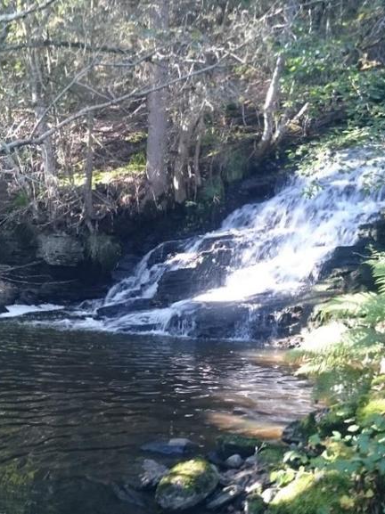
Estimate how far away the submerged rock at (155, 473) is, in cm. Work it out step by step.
Edge pixels: (151, 458), (151, 489)
True span ≈ 30.3 cm
Span in the image = 489 - 458 = 31 px
Focal length ≈ 700 px
Distance = focal length * true span / span in the image = 700 * 30.3 / 31 = 684.2 cm
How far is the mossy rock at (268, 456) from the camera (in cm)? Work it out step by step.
Edge pixels: (254, 455), (284, 455)
True span ≈ 28.7 cm
Span in the image = 284 - 254 = 30 px
Distance = focal length * true span / span in the image = 700 * 28.7 / 30 = 669.7 cm
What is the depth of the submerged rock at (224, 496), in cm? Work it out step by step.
Edge pixels: (206, 509), (241, 486)
True span ≈ 36.8 cm
Span in the image = sqrt((241 - 206)^2 + (509 - 486)^2) = 42 px
Distance = focal length * true span / span in the image = 700 * 36.8 / 42 = 613.3 cm
